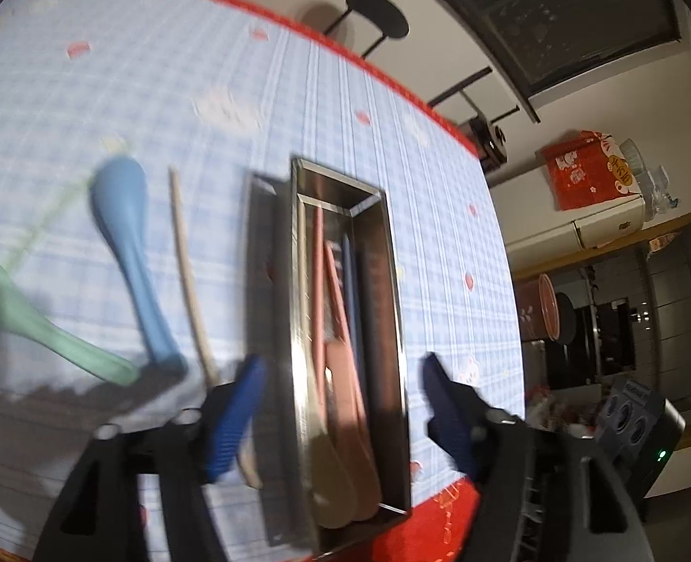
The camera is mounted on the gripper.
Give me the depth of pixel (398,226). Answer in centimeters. Maybe 32.6 centimeters.
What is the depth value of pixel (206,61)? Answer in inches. Depth: 8.3 inches.
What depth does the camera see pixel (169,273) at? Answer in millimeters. About 163 millimeters from the camera.
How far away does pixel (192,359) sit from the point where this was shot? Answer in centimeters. It's 16.0 centimeters away.
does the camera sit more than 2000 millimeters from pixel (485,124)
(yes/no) no
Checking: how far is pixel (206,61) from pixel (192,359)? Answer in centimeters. 27.8 centimeters
